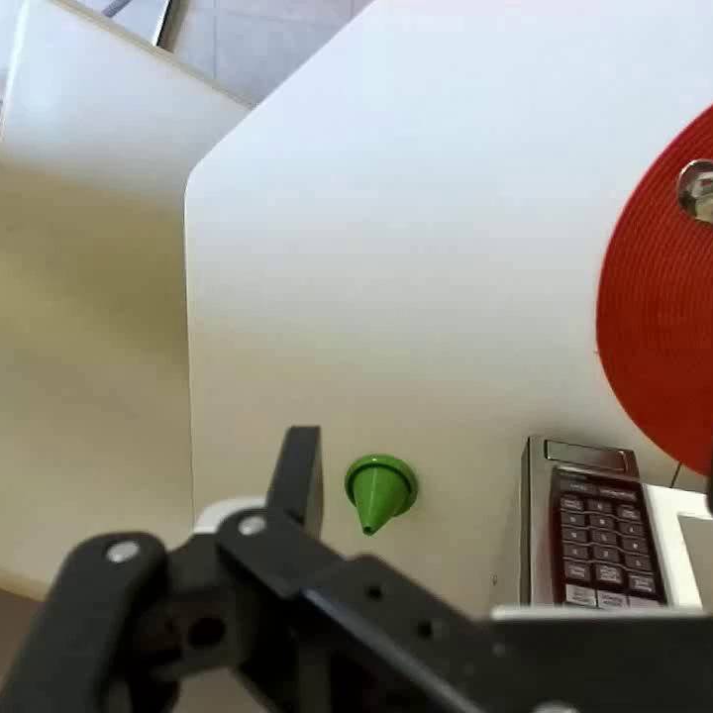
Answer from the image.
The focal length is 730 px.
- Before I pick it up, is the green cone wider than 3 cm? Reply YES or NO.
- YES.
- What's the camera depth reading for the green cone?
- ~67.1 cm.
